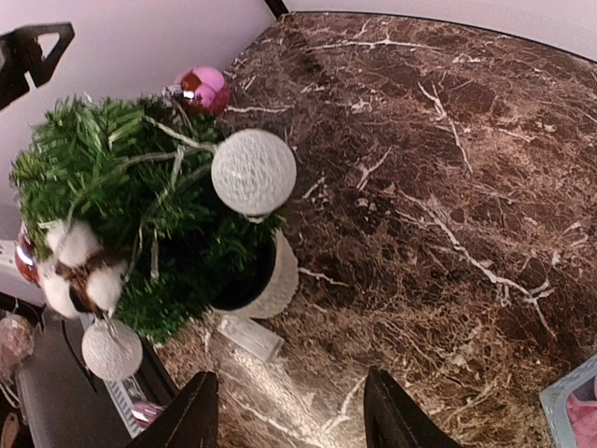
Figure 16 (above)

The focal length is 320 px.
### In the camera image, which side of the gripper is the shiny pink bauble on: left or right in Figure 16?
left

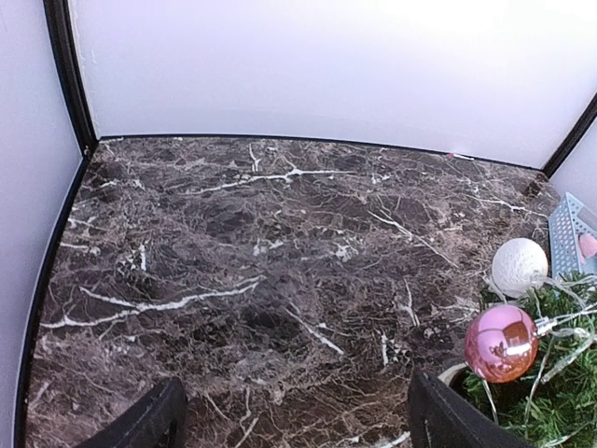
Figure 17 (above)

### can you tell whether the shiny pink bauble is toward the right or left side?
right

